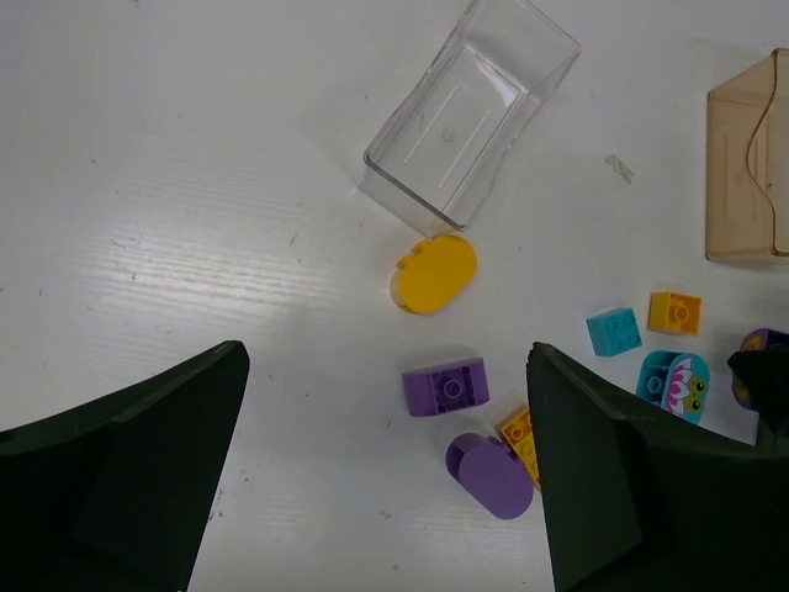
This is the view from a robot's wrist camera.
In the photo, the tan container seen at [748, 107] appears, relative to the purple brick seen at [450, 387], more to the right.
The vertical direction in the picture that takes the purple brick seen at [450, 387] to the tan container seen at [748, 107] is up.
